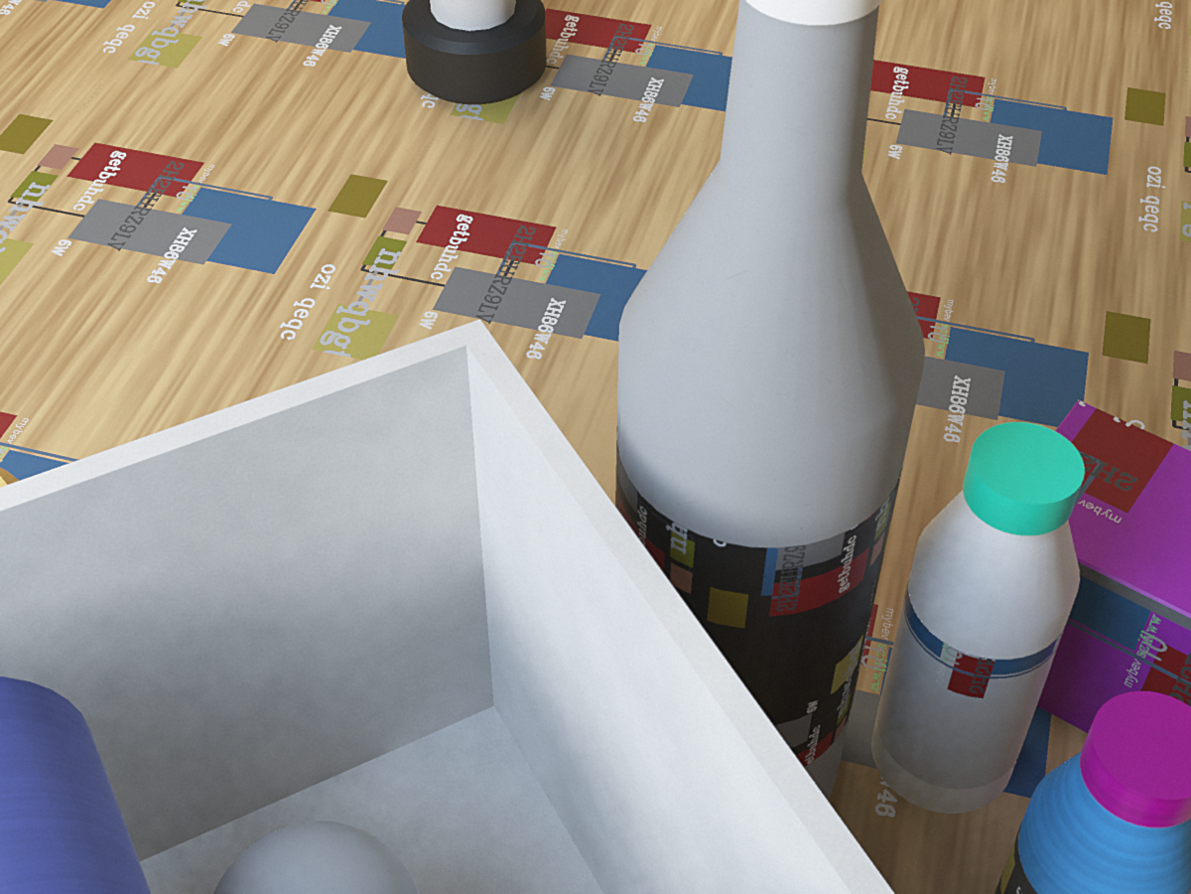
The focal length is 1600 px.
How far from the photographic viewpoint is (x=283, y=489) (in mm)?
421

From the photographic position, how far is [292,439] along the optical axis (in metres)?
0.411

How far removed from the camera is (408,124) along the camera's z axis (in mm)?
773

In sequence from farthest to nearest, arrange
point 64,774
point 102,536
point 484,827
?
point 484,827 → point 102,536 → point 64,774

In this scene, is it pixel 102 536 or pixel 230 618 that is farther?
pixel 230 618

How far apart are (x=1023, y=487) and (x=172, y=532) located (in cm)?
22.3

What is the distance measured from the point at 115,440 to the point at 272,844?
265mm

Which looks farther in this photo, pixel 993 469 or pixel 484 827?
pixel 484 827

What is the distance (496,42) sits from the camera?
0.761m

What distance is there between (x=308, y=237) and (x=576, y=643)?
0.347 m

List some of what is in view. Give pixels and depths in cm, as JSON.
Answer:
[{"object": "bottle", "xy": [981, 622], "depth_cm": 44.5}]

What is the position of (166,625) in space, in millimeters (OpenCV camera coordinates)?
(-117, 48, 434)

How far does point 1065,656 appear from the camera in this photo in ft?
1.706

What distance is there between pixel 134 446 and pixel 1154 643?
308 mm

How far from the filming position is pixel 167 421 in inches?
25.04

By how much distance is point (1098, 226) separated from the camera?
0.721 metres

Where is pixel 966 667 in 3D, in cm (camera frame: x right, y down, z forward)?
(10.7, 6.3, 46.0)

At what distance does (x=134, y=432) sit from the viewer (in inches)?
24.87
